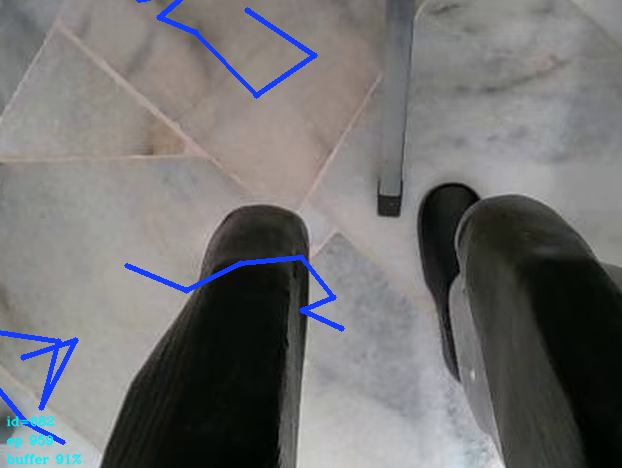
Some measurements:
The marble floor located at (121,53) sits 63.4cm from the camera.
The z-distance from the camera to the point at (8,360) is 68.5cm.
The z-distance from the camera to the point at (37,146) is 65.6cm.
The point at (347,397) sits 63.8cm from the camera.
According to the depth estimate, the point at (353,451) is 64.3cm from the camera.
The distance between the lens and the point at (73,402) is 68.0cm.
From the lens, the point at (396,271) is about 61.9cm away.
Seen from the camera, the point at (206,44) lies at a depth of 62.2cm.
